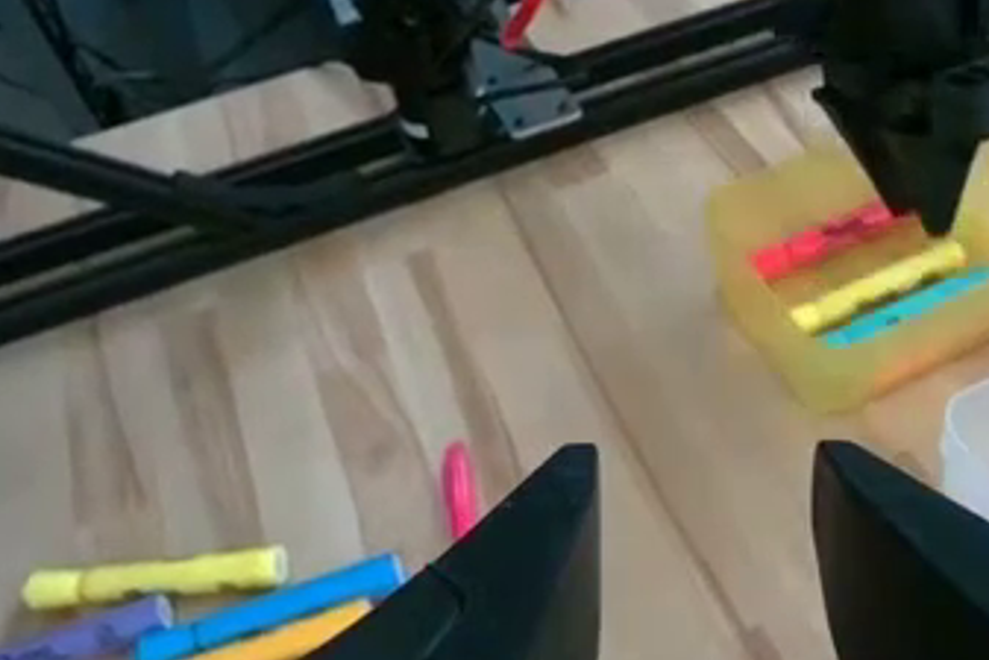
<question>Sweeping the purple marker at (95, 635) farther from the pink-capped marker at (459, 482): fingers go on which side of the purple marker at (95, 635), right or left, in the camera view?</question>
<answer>Right.</answer>
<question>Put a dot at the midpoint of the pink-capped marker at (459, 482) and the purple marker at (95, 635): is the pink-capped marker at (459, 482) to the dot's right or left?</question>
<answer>Right.</answer>
